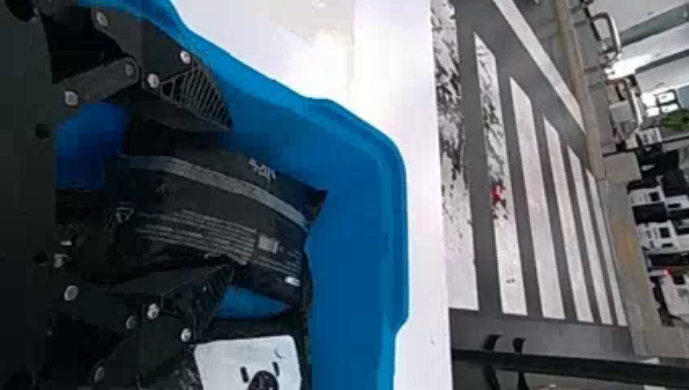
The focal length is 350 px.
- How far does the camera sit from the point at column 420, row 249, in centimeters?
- ~36.8 centimeters
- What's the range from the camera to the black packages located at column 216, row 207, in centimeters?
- ~17.3 centimeters
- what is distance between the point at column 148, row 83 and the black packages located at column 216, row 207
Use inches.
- ~2.6 inches
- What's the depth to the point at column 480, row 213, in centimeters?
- ~227.7 centimeters
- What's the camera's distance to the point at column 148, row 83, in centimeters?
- ~12.5 centimeters
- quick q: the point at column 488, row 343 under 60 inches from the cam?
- No
